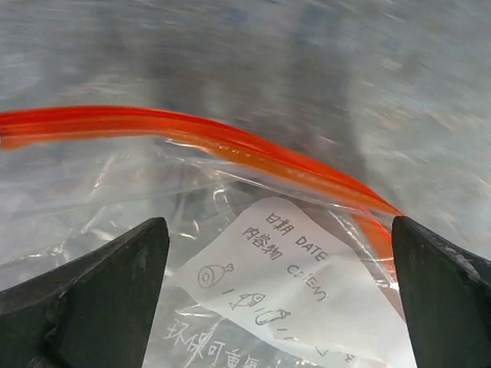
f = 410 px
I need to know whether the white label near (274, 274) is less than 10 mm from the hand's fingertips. No
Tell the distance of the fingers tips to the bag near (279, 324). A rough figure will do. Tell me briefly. The bag near (279, 324) lies roughly 0.05 m from the fingertips.
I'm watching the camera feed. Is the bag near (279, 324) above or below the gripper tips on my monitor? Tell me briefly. The bag near (279, 324) appears below the gripper tips in the photo.
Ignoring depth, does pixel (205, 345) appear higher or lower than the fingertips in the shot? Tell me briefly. Pixel (205, 345) is lower in the shot.
